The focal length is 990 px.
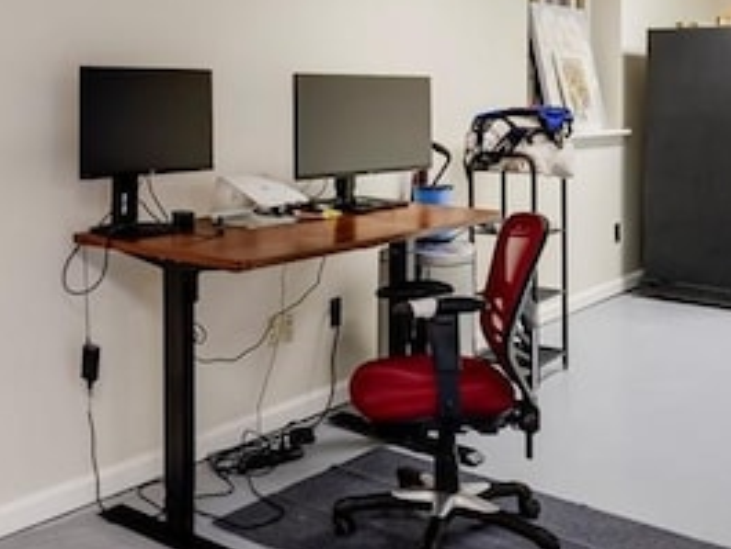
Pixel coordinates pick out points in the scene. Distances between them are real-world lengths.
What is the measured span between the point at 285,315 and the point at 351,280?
41 centimetres

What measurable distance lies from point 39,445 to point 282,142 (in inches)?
54.9

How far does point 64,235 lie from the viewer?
3.22 metres

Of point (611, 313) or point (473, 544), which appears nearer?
point (473, 544)

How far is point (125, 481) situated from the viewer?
3.49m

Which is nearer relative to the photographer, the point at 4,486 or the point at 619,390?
the point at 4,486

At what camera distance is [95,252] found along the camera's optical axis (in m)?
3.31

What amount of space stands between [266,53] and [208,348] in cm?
112

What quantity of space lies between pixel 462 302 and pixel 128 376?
1.27 meters

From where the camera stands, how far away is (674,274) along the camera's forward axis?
622 cm

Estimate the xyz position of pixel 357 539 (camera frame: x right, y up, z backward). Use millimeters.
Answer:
(-15, -783, -3059)

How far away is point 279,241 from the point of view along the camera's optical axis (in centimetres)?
305

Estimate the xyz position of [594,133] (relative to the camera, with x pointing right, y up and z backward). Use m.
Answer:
(1.40, 0.86, -5.89)

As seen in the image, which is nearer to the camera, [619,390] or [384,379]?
[384,379]

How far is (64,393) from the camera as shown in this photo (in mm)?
3297

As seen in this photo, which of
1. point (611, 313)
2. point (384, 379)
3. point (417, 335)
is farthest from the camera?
point (611, 313)

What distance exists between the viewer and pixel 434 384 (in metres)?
2.83

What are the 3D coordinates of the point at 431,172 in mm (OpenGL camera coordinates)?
(317, 482, -4626)

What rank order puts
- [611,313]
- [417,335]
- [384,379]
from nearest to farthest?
[384,379], [417,335], [611,313]

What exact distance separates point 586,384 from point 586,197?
70.2 inches

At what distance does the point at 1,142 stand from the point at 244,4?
1071 mm

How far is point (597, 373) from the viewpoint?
4.64 metres

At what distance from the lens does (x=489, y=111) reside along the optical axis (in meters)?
4.84
